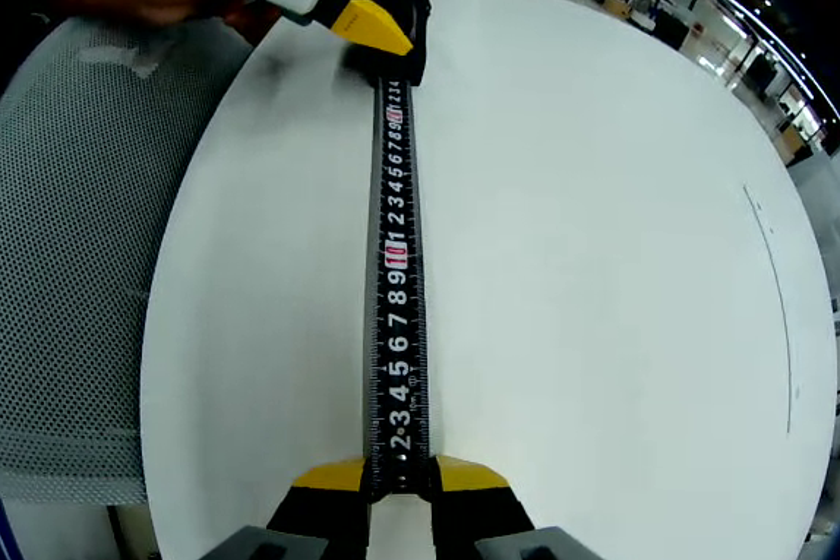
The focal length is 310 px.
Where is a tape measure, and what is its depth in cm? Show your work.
Location: (398, 380)
Endpoints: (369, 290), (423, 290)
Size in pixels = 423 - 369 = 54 px
True size ≈ 2.3 cm
Distance = focal length * true size / size in pixels = 310 * 2.3 / 54 = 13.2 cm
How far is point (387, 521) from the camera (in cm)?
11.7
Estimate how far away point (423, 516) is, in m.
0.12
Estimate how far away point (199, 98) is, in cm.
19.7
